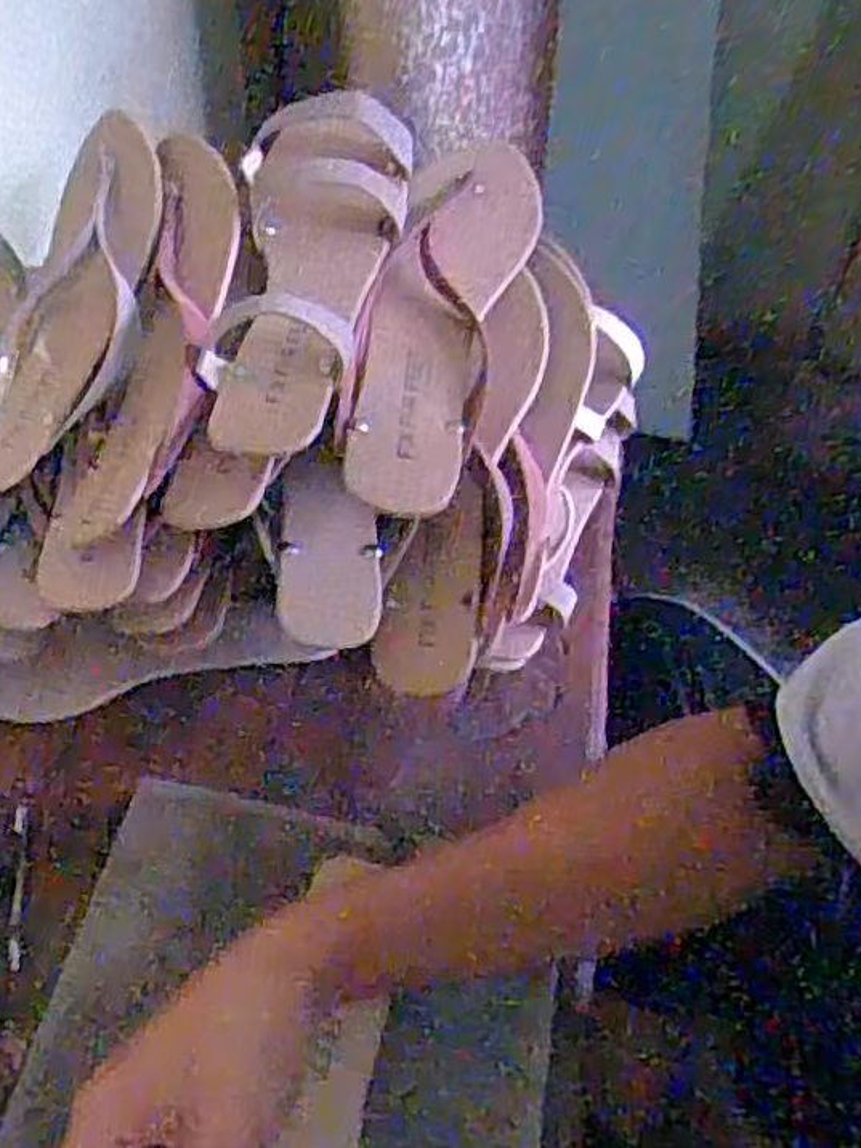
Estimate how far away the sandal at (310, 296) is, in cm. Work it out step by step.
Endpoints: (342, 91), (270, 457)
True size ≈ 18.5 cm
Apparent size = √((342 − 270)² + (457 − 91)²) = 373 px
Focal length ≈ 990 px
Distance = focal length × true size ÷ apparent size = 990 × 18.5 ÷ 373 = 49.1 cm
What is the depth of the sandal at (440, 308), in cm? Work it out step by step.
Endpoints: (499, 141), (377, 511)
True size ≈ 19.8 cm
Apparent size = √((499 − 377)² + (511 − 141)²) = 390 px
Distance = focal length × true size ÷ apparent size = 990 × 19.8 ÷ 390 = 50.3 cm
